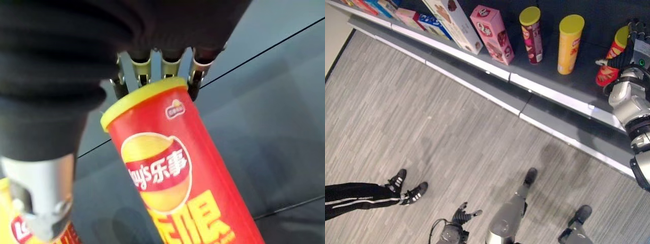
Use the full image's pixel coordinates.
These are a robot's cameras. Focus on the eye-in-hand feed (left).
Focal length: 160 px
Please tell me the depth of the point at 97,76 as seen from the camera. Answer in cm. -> The camera is 5.6 cm from the point at 97,76.
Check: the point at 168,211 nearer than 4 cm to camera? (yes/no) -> no
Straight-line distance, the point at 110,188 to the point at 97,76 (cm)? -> The distance is about 31.1 cm.
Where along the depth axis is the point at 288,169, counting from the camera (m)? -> Approximately 0.236 m.
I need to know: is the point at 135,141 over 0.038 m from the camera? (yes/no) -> yes
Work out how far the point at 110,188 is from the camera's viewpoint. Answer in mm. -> Maybe 326 mm.
